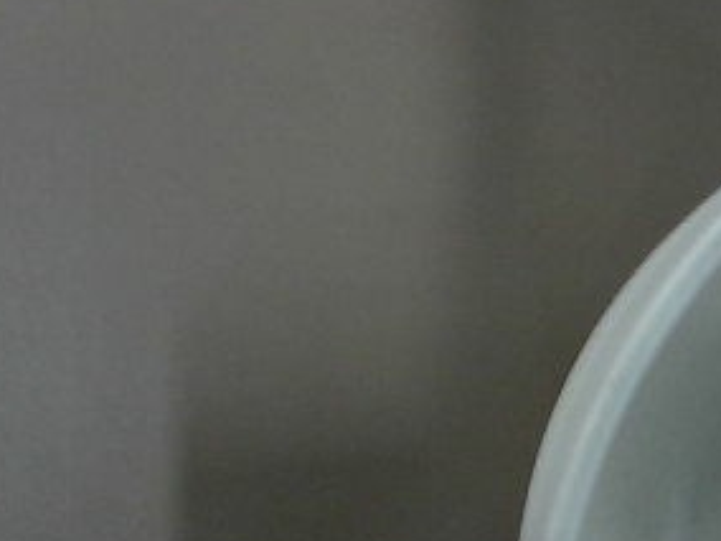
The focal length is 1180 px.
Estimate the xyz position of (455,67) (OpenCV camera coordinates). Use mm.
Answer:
(15, -33, 187)

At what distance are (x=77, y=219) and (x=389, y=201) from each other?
1.88 inches

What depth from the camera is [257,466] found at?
186 mm

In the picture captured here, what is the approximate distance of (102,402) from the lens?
7.15 inches

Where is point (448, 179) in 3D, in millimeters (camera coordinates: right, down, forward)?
(14, -15, 188)

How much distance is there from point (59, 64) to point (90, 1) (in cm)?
1.1

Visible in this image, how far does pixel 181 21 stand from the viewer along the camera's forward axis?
0.179 meters

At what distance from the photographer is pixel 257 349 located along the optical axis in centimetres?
18.5

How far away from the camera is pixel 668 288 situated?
167mm

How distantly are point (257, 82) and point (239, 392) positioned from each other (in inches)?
1.89

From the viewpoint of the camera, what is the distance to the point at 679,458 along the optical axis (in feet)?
0.626

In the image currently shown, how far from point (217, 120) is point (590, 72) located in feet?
0.201

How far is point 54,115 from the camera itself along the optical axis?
0.177 metres

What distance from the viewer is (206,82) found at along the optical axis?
7.11 inches

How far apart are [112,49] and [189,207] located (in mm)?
26

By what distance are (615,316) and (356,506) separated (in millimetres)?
52

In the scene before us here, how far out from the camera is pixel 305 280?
18.5 cm

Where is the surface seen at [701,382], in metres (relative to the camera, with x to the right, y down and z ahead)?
(0.055, 0.018, 0.190)
